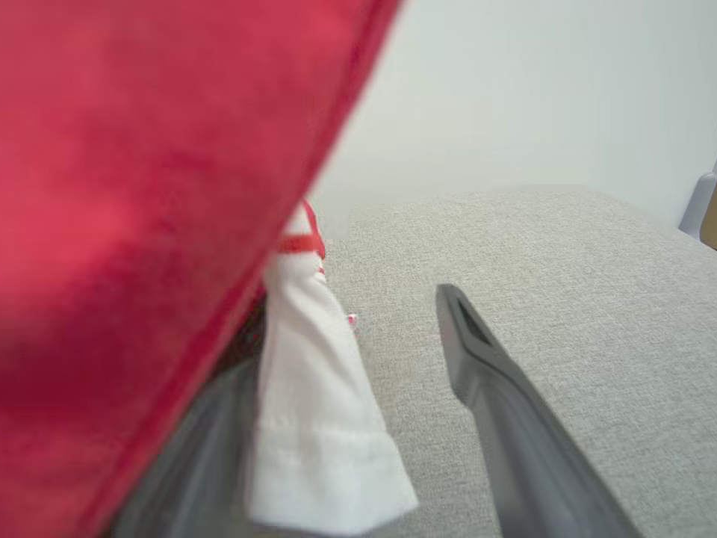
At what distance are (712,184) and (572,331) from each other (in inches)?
33.93

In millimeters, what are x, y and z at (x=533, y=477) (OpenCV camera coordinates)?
(28, 34, 60)

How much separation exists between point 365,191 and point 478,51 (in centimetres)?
31.4

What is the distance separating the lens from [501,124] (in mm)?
706

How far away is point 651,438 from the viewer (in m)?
0.189

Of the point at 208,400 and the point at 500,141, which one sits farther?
the point at 500,141

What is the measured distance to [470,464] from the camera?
0.183m

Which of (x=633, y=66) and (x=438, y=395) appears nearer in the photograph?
(x=438, y=395)

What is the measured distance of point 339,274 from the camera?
316mm

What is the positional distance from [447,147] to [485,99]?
0.106 m

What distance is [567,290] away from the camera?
0.286m

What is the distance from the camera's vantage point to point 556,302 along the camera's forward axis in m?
0.274

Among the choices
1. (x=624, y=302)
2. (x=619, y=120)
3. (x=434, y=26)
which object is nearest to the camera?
(x=624, y=302)

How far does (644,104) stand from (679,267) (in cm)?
57.9

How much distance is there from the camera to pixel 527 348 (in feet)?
0.787

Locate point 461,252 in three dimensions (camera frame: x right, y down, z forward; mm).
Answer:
(92, -15, 336)

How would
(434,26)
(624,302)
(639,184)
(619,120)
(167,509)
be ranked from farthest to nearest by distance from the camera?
(639,184) → (619,120) → (434,26) → (624,302) → (167,509)

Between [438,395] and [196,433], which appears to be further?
[438,395]

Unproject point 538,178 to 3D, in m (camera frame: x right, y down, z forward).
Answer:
(0.372, -0.188, 0.768)

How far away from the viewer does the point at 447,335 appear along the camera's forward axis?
0.307ft

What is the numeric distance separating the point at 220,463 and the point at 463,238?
32.5cm

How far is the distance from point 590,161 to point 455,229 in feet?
1.864

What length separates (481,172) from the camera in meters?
0.754
